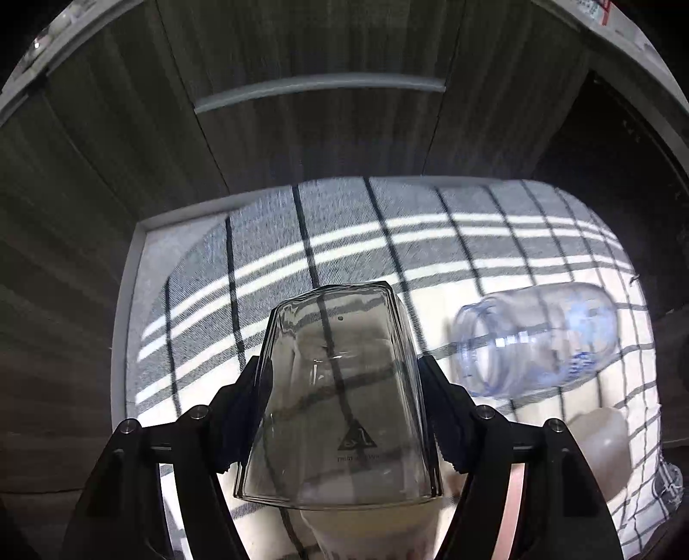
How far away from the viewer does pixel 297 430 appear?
0.075m

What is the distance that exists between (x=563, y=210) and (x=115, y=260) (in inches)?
40.73

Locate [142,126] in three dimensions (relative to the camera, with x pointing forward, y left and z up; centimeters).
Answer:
(40.6, 48.2, 40.1)

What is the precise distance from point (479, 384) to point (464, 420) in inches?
2.97

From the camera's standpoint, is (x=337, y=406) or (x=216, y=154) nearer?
(x=337, y=406)

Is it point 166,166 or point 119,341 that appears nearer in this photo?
point 166,166

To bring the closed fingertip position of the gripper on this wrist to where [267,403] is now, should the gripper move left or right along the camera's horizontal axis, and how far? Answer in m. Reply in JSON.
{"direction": "left", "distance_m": 0.025}

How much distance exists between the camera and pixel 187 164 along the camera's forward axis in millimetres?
564

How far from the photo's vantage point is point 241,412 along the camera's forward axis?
0.249ft

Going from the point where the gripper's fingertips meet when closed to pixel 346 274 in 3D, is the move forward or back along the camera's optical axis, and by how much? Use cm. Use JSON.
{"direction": "forward", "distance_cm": 5.9}

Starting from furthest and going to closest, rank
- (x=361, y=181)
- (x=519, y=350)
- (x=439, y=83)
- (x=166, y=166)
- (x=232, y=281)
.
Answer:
(x=166, y=166)
(x=439, y=83)
(x=361, y=181)
(x=232, y=281)
(x=519, y=350)

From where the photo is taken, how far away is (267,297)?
0.184 metres

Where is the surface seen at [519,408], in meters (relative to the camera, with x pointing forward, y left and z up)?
(0.150, -0.132, -0.086)

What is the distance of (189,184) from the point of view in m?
0.628

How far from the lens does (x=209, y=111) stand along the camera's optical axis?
0.441 meters

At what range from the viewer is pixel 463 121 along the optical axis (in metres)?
0.546

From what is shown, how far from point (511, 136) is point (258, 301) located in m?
0.841

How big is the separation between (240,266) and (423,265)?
140 mm

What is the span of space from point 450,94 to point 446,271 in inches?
22.51

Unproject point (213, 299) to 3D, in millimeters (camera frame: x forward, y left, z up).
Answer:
(182, 96, -5)

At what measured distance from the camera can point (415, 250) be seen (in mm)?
198

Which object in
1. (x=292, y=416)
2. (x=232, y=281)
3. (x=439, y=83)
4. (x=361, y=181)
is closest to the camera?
(x=292, y=416)

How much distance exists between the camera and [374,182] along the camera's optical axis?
226 millimetres

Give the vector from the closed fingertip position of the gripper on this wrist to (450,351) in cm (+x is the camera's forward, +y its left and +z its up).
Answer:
(3.8, -7.5, -0.5)

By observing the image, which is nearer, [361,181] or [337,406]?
[337,406]

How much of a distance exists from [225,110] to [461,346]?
63.7 cm

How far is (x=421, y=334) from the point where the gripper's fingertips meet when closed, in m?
0.069
